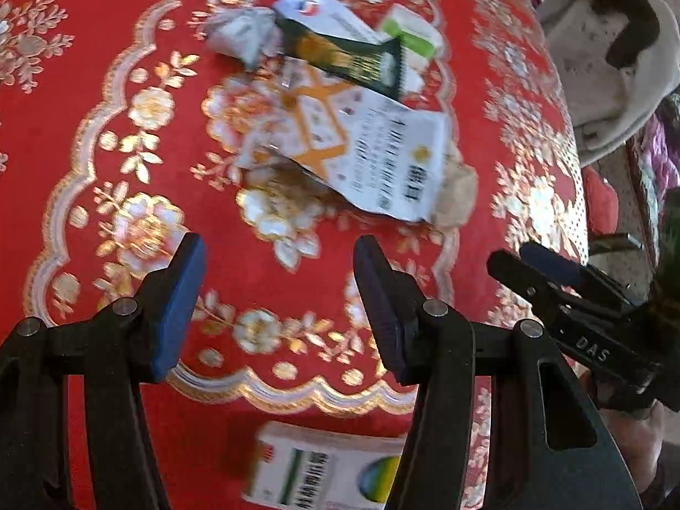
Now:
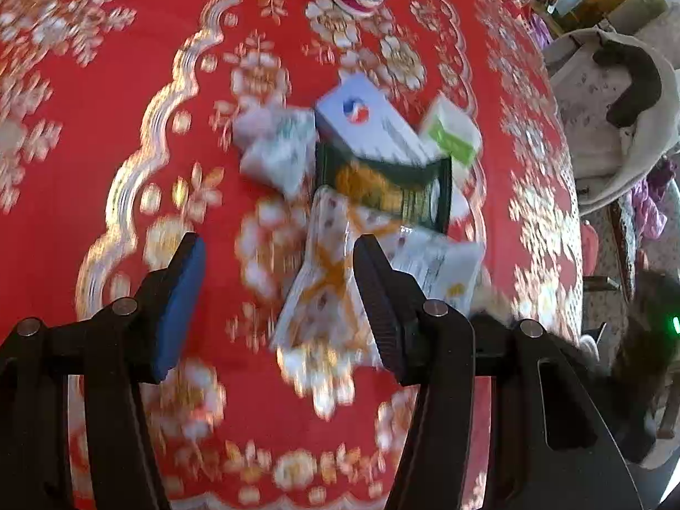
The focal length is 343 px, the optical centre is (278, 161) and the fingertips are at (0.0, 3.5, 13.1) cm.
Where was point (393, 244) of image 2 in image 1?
[348, 99]
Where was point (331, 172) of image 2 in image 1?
[289, 45]
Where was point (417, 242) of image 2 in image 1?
[373, 102]
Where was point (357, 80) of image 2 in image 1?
out of view
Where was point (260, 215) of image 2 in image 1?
[228, 84]
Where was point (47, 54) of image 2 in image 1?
out of view
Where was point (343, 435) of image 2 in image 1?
[310, 298]
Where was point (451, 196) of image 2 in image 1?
[403, 70]
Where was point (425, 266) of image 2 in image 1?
[387, 127]
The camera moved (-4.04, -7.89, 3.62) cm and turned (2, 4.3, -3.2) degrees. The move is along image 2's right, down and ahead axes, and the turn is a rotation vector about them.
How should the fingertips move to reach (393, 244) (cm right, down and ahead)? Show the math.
Match in image 1: (348, 99)
Lens distortion: small
With the camera's turn undone = (348, 99) rotated by (-2, -4.3, 3.2) degrees = (324, 115)
Parallax in y = 115 - 244 = -129 px
Pixels from centre = 115 - 161 = -46 px
Depth = (focal length × move down - pixels from centre × move ahead) / parallax = (343 × (-7.89) - (-46) × 3.62) / (-129) = (-2706.27 - (-166.52)) / (-129) = -2539.75 / (-129) = 19.7 cm
Right of the camera ≈ 7.0 cm
Down from the camera ≈ 5.1 cm
Offset = (right, down, depth) - fingertips = (7.0, 5.1, 19.7) - (0.0, 3.5, 13.1) = (7.0, 1.6, 6.6) cm
Between the fingers? no
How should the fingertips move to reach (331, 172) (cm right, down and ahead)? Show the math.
Match in image 1: (289, 45)
Lens distortion: small
With the camera's turn undone = (289, 45) rotated by (-2, -4.3, 3.2) degrees = (269, 58)
Parallax in y = 58 - 172 = -114 px
Pixels from centre = 58 - 161 = -103 px
Depth = (focal length × move down - pixels from centre × move ahead) / parallax = (343 × (-7.89) - (-103) × 3.62) / (-114) = (-2706.27 - (-372.86)) / (-114) = -2333.41 / (-114) = 20.5 cm
Right of the camera = (x - centre x) × depth / focal length = (331 - 278) × 20.5 / 343 = 3.2 cm
Down from the camera = (y - centre y) × depth / focal length = (172 - 161) × 20.5 / 343 = 0.7 cm
Offset = (right, down, depth) - fingertips = (3.2, 0.7, 20.5) - (0.0, 3.5, 13.1) = (3.2, -2.8, 7.4) cm
Between the fingers? no
